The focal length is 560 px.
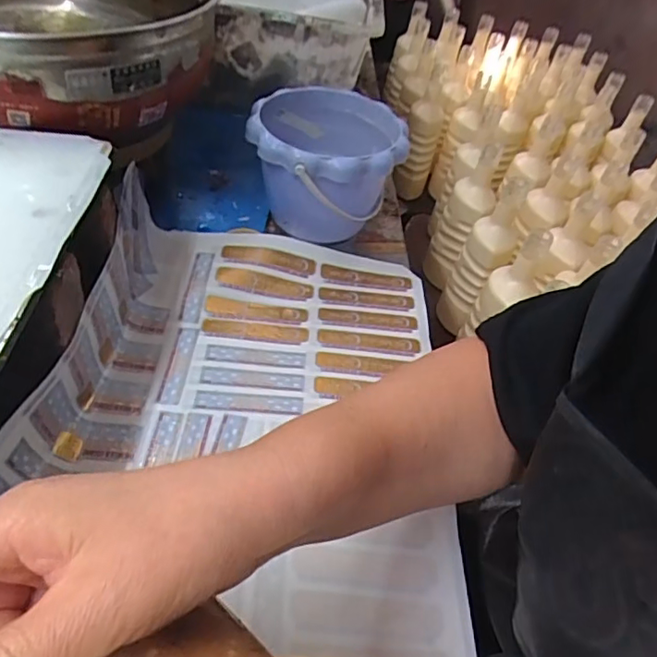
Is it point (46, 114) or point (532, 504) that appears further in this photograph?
point (46, 114)

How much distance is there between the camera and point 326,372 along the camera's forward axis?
0.467m

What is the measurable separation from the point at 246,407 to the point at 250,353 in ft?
0.190

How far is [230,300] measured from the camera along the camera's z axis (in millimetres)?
512

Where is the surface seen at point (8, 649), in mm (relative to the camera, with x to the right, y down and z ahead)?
(-89, 90, 153)

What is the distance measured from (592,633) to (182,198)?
0.551 m

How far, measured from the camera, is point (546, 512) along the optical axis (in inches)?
10.10

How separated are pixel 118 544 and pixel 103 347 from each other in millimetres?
284

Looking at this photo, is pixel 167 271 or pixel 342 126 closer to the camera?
pixel 167 271

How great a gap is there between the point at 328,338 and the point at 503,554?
22.2cm

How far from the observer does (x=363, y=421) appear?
0.837ft

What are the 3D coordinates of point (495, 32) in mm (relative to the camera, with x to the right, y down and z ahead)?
(403, -713, 1381)

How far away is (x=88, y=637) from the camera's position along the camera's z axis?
0.159m

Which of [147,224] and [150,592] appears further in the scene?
[147,224]

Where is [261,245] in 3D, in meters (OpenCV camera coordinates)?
(-0.066, -0.081, 0.547)

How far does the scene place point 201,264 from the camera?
0.528 metres

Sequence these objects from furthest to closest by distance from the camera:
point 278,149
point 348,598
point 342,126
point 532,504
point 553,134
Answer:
point 553,134
point 342,126
point 278,149
point 348,598
point 532,504

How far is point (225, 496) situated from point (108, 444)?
239 millimetres

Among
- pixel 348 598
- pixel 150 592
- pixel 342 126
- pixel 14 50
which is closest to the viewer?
pixel 150 592

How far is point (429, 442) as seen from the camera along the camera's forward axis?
10.88 inches

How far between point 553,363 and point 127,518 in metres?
0.213

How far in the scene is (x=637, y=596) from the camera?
213 mm

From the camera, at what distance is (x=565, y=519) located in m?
0.246
